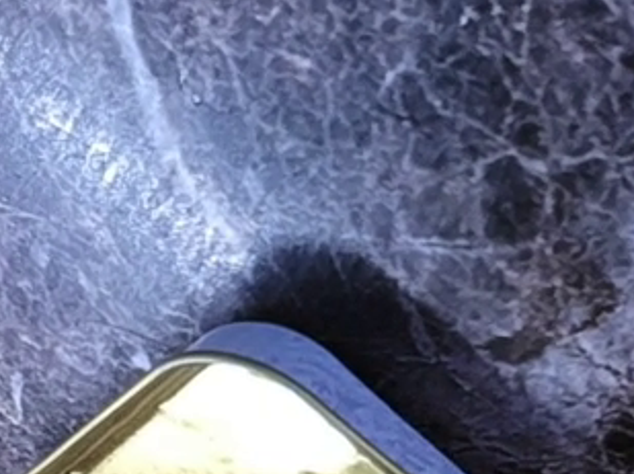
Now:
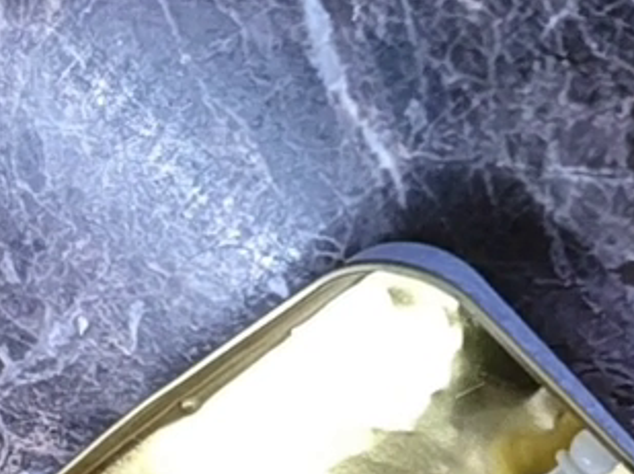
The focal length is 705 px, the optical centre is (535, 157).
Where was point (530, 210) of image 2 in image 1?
[382, 285]
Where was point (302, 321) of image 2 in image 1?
[166, 398]
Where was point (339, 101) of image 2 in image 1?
[175, 172]
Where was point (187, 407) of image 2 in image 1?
out of view
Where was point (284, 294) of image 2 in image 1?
[146, 370]
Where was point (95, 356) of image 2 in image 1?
out of view
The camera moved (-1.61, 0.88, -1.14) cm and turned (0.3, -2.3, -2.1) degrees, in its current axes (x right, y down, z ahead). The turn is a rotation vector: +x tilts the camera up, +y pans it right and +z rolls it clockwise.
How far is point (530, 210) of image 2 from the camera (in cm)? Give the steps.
In image 1: (382, 285)
Lens distortion: small
Without the rotation = (382, 285) rotated by (-0.3, 2.3, 2.1) degrees = (407, 283)
Shift in x = 407 - 530 = -123 px
Pixels from centre = 407 - 535 = -128 px
Depth = (focal length * move right - pixels from centre * move ahead) / shift = (705 * (-1.61) - (-128) * (-1.14)) / (-123) = (-1135.05 - 145.92) / (-123) = -1280.97 / (-123) = 10.4 cm
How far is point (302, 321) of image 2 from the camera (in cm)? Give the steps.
In image 1: (166, 398)
Lens distortion: too large to triangulate
Depth ~ 10.6 cm
